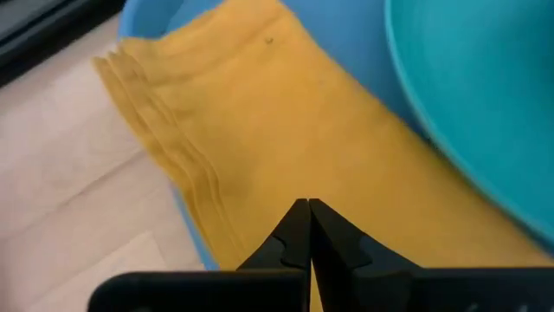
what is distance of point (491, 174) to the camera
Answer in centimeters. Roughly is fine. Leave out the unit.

14

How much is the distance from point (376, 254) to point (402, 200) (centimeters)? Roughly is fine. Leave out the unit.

9

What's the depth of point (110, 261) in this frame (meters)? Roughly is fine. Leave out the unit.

0.17

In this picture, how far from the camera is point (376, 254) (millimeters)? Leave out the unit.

64

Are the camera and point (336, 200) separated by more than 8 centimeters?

Yes.

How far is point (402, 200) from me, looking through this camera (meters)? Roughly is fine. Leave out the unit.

0.14

